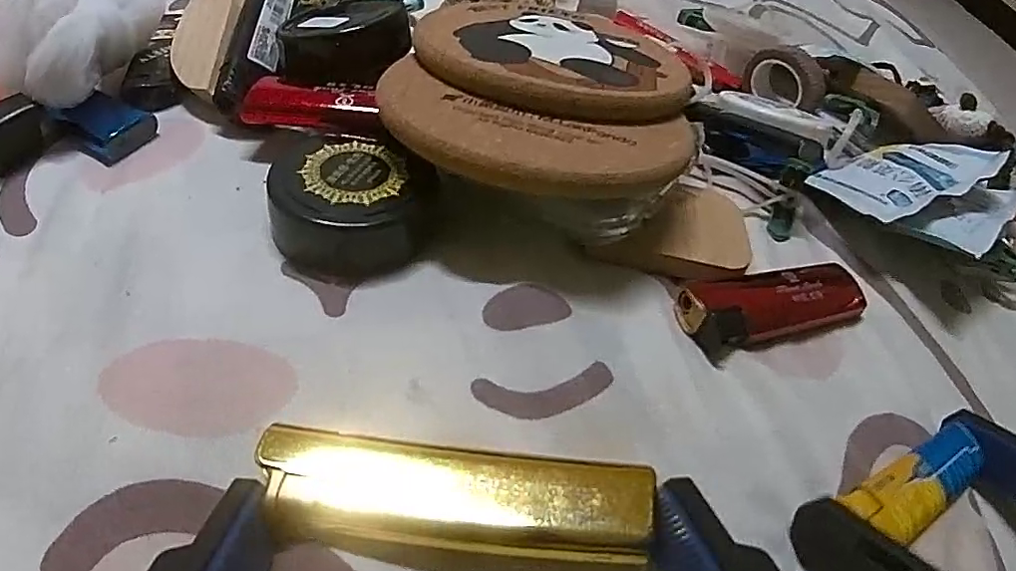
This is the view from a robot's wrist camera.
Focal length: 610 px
Would a gripper starting at the right edge of the image have less or more risk of hitting the plastic roll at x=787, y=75 than one at the left edge?
more
If this image were shown on a transparent display and viewed from its front, is the gold lighter to the left or right of the plastic roll?
left
If the gripper traveled in a straight line from the camera to each object, which trip would be shorter, the gold lighter or the plastic roll?
the gold lighter
